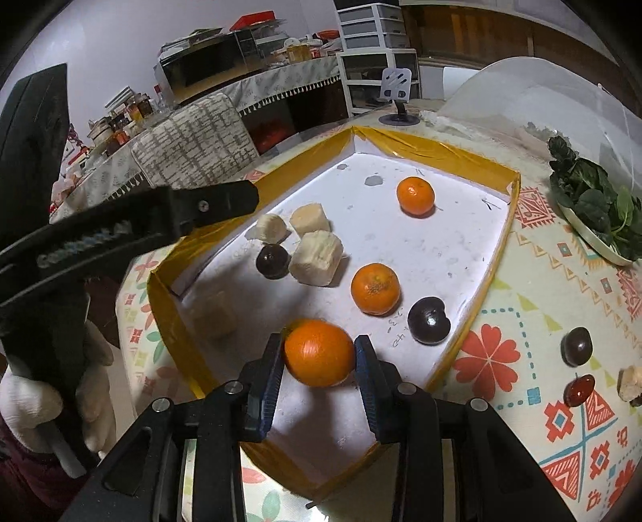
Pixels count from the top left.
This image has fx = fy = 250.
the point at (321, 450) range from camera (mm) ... 121
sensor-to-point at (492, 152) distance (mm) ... 278
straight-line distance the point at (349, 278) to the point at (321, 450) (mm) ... 127
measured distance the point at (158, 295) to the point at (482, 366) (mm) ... 262
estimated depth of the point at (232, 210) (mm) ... 115
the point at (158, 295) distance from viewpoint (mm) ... 187
